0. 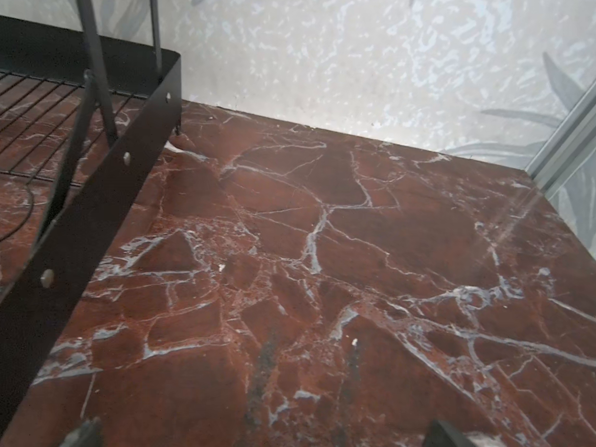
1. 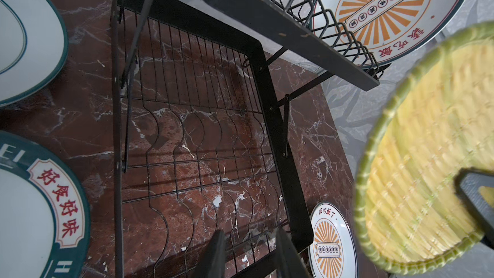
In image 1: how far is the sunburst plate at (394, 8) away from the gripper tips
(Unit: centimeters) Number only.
31
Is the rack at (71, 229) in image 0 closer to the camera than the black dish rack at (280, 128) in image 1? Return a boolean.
True
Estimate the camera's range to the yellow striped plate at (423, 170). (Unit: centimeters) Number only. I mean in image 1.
14
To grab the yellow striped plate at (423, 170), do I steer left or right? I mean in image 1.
right
